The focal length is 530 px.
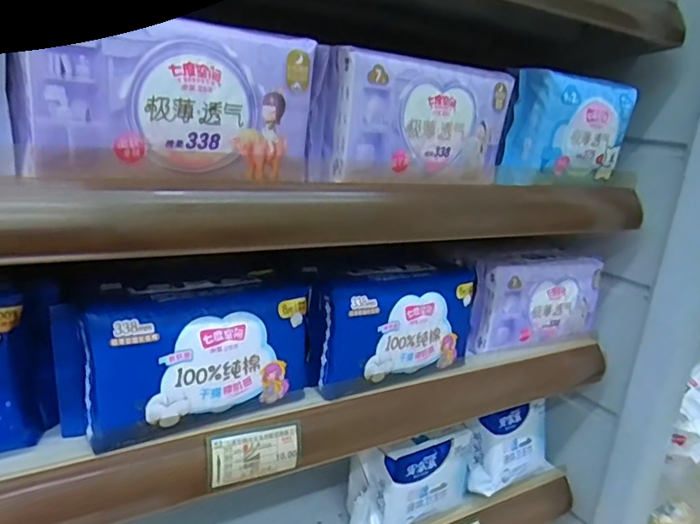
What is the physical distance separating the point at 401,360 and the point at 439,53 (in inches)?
14.73

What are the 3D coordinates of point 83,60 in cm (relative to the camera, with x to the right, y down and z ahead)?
(-12.4, -9.3, 24.8)

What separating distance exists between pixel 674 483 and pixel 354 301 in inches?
18.54

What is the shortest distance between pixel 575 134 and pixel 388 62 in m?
0.190

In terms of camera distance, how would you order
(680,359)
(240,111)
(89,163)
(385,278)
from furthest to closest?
(680,359) > (385,278) > (240,111) > (89,163)

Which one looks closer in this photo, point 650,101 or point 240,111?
point 240,111

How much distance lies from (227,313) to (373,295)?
0.108 meters

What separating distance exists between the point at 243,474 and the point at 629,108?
427 mm

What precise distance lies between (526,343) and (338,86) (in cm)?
31.4

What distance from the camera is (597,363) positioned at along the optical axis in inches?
22.00

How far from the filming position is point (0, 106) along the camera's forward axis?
0.259 meters

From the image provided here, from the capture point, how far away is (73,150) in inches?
10.14

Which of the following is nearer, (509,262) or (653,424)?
(509,262)

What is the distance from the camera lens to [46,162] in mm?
255

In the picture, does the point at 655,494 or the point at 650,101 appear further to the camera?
the point at 655,494

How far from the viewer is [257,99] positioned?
29.5 centimetres

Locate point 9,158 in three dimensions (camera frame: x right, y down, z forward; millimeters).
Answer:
(-170, -52, 266)

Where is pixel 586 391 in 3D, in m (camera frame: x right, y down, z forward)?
(0.273, 0.150, 0.619)

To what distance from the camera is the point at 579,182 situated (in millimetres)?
470

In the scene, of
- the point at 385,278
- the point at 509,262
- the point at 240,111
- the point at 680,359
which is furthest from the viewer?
the point at 680,359

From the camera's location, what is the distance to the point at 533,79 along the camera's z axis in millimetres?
426

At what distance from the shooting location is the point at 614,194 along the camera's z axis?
53.0 cm

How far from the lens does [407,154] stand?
36.7cm
